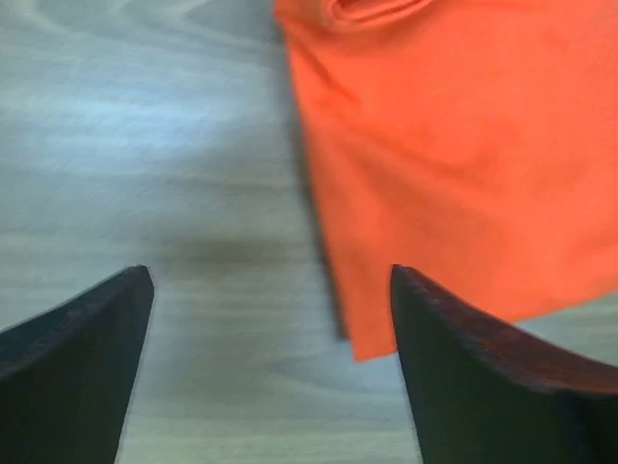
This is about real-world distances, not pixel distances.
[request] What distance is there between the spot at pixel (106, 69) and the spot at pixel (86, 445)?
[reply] 5.7 inches
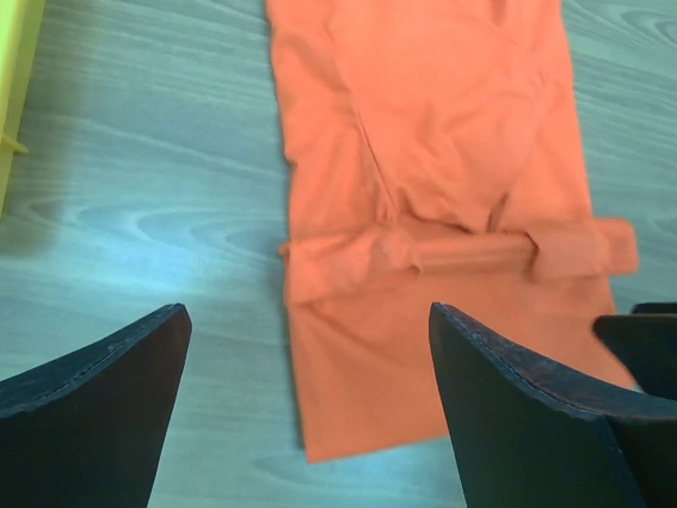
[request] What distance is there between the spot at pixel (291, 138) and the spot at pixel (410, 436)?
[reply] 8.6 inches
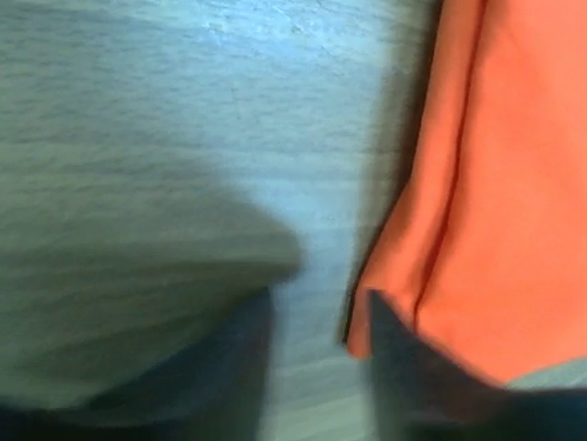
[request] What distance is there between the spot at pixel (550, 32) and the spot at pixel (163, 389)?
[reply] 5.4 inches
